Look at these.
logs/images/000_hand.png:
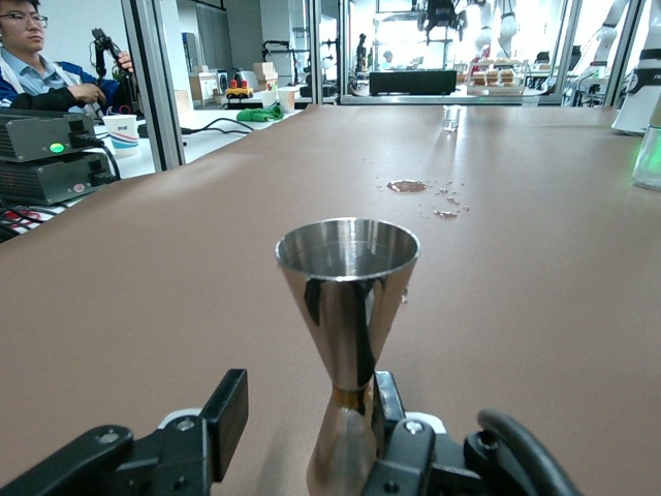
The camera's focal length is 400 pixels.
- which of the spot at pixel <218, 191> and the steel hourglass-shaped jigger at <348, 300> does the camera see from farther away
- the spot at pixel <218, 191>
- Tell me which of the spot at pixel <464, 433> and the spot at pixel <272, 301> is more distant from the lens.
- the spot at pixel <272, 301>
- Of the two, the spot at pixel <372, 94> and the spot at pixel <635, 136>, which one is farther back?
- the spot at pixel <372, 94>
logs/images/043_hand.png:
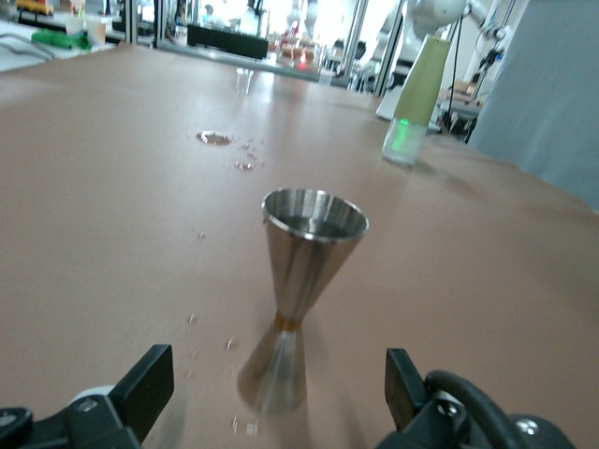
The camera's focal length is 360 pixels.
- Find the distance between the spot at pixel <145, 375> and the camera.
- approx. 0.130 metres
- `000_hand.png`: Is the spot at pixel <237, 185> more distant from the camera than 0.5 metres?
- yes
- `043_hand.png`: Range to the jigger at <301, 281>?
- approx. 0.163 metres
